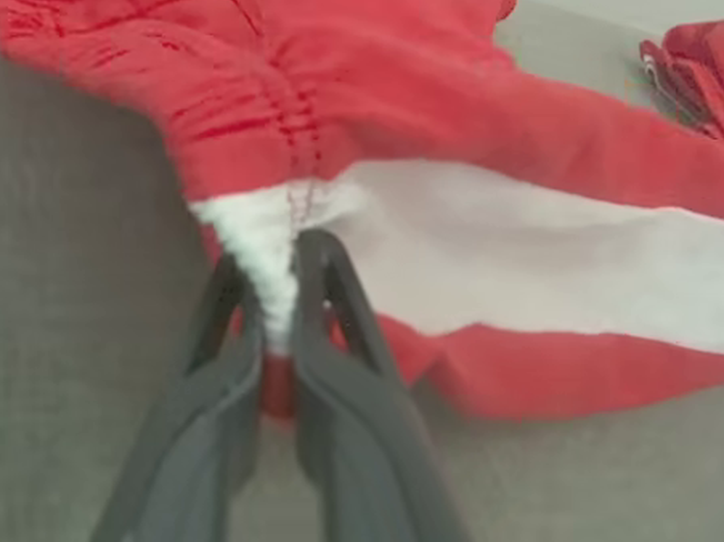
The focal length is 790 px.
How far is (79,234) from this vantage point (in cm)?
18.1

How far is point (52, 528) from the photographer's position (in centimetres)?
13.9

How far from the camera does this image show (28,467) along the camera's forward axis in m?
0.142

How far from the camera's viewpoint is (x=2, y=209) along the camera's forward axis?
172 mm

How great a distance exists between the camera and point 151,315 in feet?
0.590
